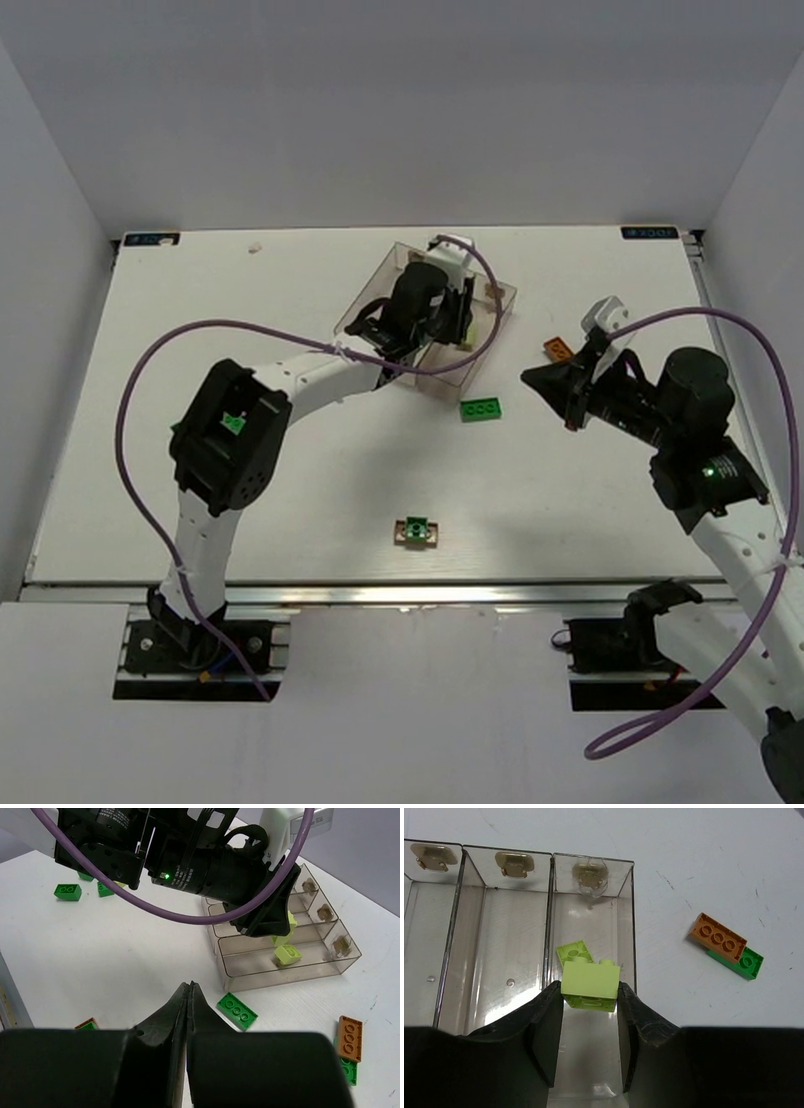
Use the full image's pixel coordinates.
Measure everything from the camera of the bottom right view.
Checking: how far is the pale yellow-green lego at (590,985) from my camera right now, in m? I'd say 0.135 meters.
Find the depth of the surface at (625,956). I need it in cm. 25.2 centimeters from the camera.
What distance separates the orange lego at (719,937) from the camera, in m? 0.290 meters or so.
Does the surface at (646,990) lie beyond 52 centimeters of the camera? Nope
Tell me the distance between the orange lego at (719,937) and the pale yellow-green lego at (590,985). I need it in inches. ~8.6 inches
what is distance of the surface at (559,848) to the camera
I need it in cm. It's 30.9 centimeters away.
